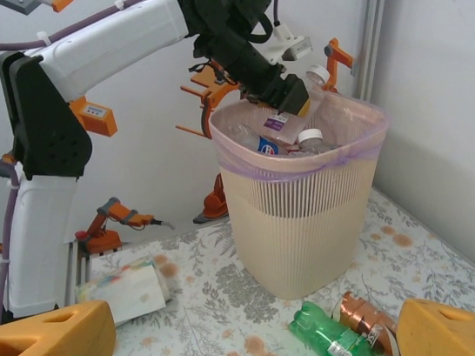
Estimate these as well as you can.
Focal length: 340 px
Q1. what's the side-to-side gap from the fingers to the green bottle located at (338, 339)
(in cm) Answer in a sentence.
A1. The left/right gap between the gripper fingers and the green bottle located at (338, 339) measures 12.0 cm to the right.

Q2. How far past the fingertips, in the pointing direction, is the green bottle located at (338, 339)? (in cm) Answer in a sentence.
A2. The green bottle located at (338, 339) lies ahead of the gripper tips, along the gripper axis, by 27.4 cm.

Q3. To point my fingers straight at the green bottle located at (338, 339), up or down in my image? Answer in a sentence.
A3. In image space, the end effector points at the green bottle located at (338, 339) after moving down.

